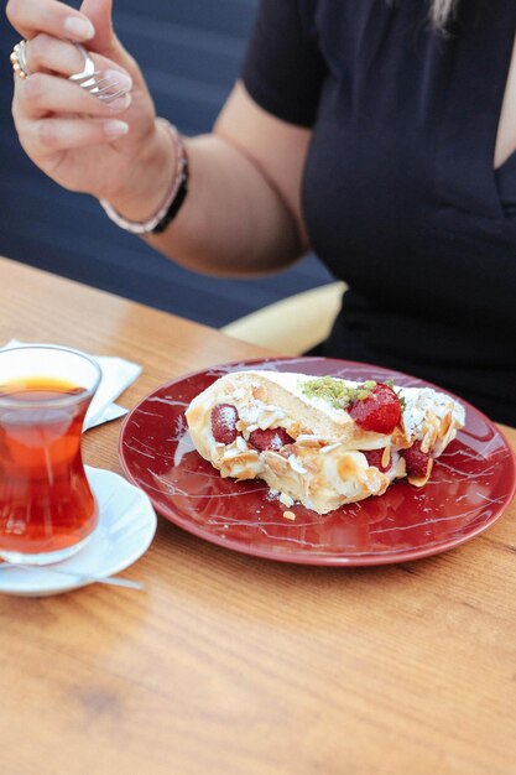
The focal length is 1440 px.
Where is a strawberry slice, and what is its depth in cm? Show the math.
Position in the image: (378, 410)
Edges: (354, 420), (399, 401)
Apparent size = √((399 - 354)² + (420 - 401)²) = 49 px
Actual size ≈ 2.4 cm
Distance from the camera = focal length × actual size / apparent size = 1440 × 2.4 / 49 = 70.5 cm
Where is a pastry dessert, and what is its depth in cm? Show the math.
Position in the image: (322, 433)
Edges: (188, 426), (451, 438)
Apparent size = √((451 - 188)² + (438 - 426)²) = 263 px
Actual size ≈ 13.3 cm
Distance from the camera = focal length × actual size / apparent size = 1440 × 13.3 / 263 = 72.8 cm
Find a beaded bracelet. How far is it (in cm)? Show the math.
Position in the image: (170, 199)
Edges: (135, 233), (186, 149)
Apparent size = √((186 - 135)² + (233 - 149)²) = 98 px
Actual size ≈ 7.1 cm
Distance from the camera = focal length × actual size / apparent size = 1440 × 7.1 / 98 = 104.3 cm
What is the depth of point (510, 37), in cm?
91.5
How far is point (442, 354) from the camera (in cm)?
97.7
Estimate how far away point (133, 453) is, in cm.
73.8
